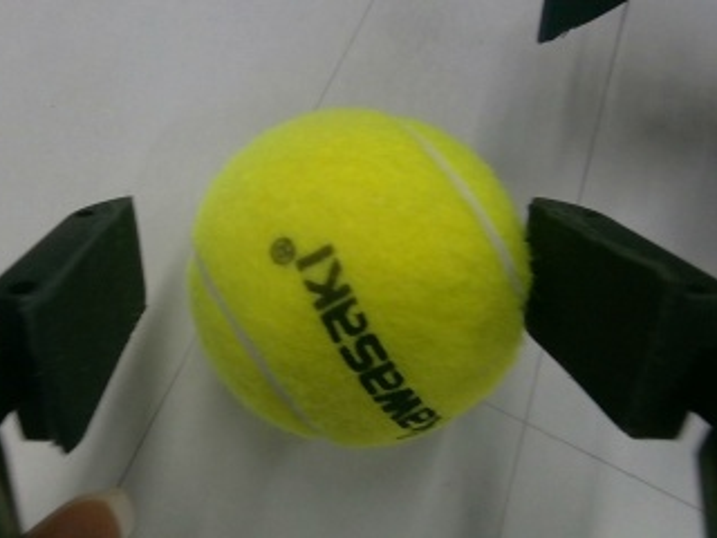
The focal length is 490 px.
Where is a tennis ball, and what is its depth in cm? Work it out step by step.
Position in the image: (359, 265)
Edges: (196, 251), (524, 304)
Span in the image = sqrt((524 - 196)^2 + (304 - 251)^2) = 332 px
True span: about 5.7 cm
Distance from the camera = focal length * true span / span in the image = 490 * 5.7 / 332 = 8.4 cm
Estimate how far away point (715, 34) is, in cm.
21.1
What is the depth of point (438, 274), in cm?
8.1
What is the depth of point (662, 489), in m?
0.138
